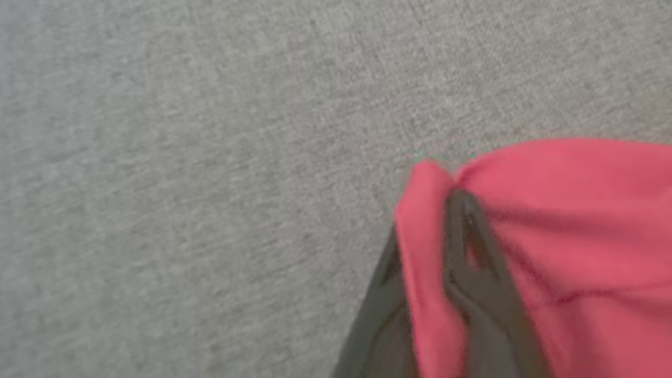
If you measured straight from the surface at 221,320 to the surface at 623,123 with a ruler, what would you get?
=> 89 mm.
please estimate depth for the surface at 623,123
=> 96 mm.
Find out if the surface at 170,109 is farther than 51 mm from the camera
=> Yep.
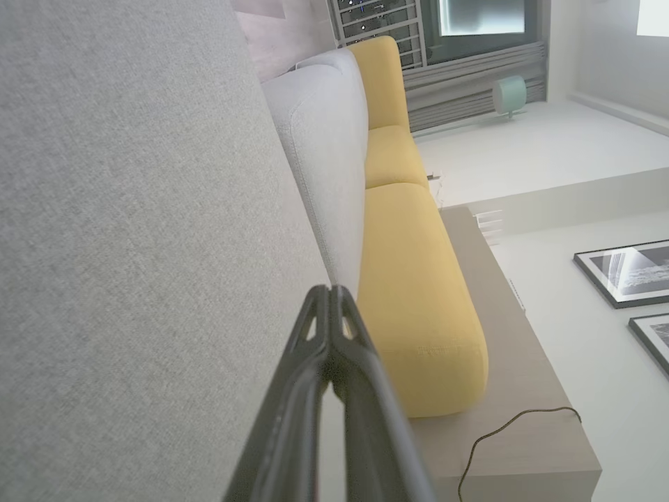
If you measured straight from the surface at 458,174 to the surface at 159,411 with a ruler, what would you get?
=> 2294 mm.
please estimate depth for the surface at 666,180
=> 1742 mm.
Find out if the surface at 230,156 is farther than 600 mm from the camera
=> Nope.
